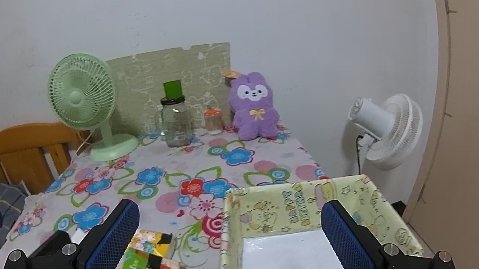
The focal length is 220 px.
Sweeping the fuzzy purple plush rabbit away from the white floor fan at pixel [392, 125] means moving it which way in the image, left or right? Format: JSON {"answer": "left"}
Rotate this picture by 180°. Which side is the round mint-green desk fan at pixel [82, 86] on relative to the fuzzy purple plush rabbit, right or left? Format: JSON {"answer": "right"}
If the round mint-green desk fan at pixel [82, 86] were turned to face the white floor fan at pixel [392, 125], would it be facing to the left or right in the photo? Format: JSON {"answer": "right"}
